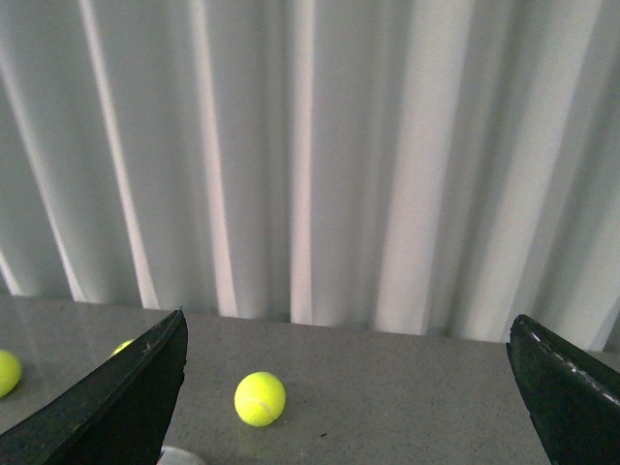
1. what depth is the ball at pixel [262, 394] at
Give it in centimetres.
49.7 cm.
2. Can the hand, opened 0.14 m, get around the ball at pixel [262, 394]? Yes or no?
Yes.
